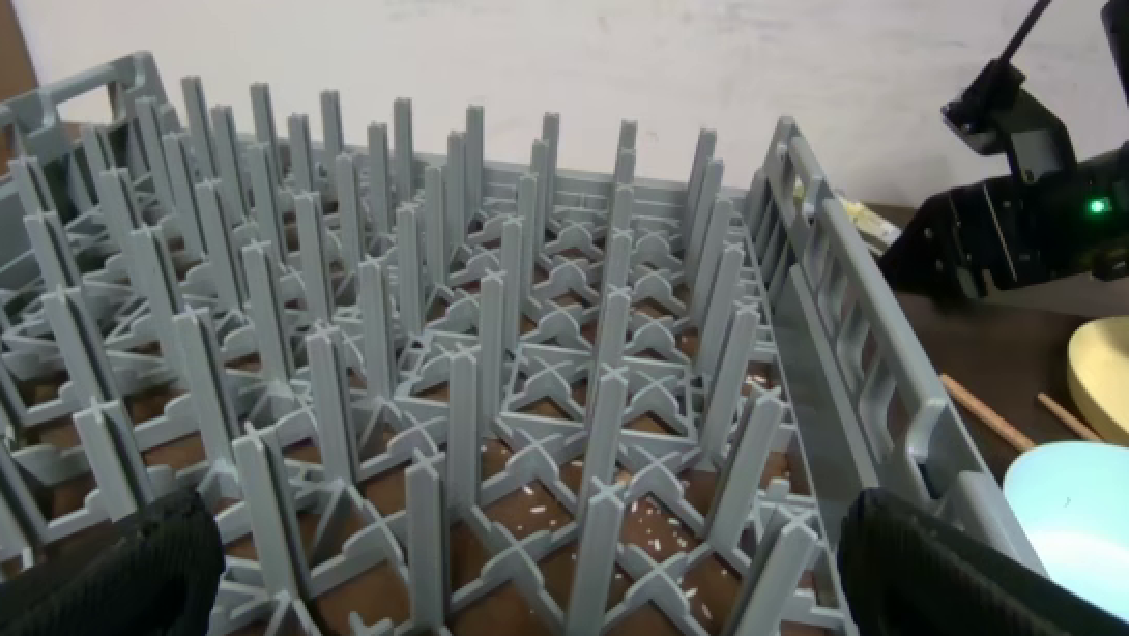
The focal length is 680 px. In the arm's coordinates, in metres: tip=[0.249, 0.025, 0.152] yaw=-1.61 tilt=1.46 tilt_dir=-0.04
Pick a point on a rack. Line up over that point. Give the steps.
Rack: at (651, 518)
Going straight down, the gripper lands: below the image
Error right in the image ≈ 0.066 m
Error up in the image ≈ 0.129 m
Image right, in the arm's axes = (cos(yaw), sin(yaw)) = (cos(-1.61), sin(-1.61)) = (-0.039, -0.999)
Image up, in the arm's axes = (-sin(yaw), cos(yaw)) = (0.999, -0.039)
Move = error right · image right + error up · image up = 0.066 · (-0.039, -0.999) + 0.129 · (0.999, -0.039) = (0.126, -0.071) m
Target = tip + move = (0.249, 0.025) + (0.126, -0.071) = (0.375, -0.046) m
Length of the move = √(0.126² + (-0.071)²) = 0.145 m
Lined up before the move (within 0.02 m)? 0.145 ≥ 0.02, so no
